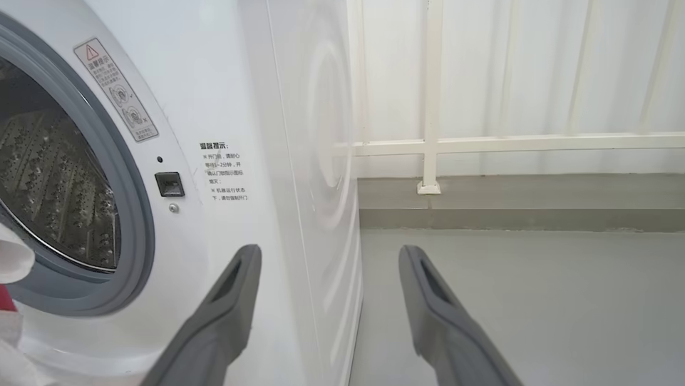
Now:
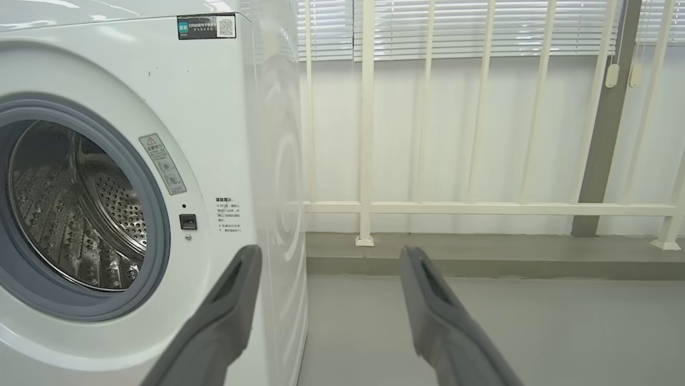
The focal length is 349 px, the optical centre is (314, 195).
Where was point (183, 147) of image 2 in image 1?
[133, 55]
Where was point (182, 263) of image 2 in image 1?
[172, 246]
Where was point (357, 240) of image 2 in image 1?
[420, 187]
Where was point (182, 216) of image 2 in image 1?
[159, 176]
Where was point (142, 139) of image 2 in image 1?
[78, 50]
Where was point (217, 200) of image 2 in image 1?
[203, 148]
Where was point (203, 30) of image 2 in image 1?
out of view
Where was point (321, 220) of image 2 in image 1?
[376, 163]
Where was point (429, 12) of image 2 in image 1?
out of view
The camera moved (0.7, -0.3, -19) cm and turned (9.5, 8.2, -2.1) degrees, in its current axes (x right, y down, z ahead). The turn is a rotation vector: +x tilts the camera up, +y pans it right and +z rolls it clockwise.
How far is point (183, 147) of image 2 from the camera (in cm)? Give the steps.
Same point in image 1: (133, 55)
Lens distortion: small
With the camera's turn undone = (133, 55) rotated by (-9.5, -8.2, 2.1) degrees = (81, 102)
Disparity in x = 81 - 183 = -102 px
Pixels from centre = 81 - 314 = -233 px
Depth = (focal length * move right - pixels from centre * move ahead) / disparity = (349 * 0.7 - (-233) * (-19)) / (-102) = (244.3 - 4427) / (-102) = -4182.7 / (-102) = 41.0 cm
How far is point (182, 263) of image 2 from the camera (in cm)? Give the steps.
Same point in image 1: (172, 246)
Lens distortion: small
With the camera's turn undone = (172, 246) rotated by (-9.5, -8.2, 2.1) degrees = (99, 307)
Disparity in x = 99 - 182 = -83 px
Pixels from centre = 99 - 314 = -215 px
Depth = (focal length * move right - pixels from centre * move ahead) / disparity = (349 * 0.7 - (-215) * (-19)) / (-83) = (244.3 - 4085) / (-83) = -3840.7 / (-83) = 46.3 cm
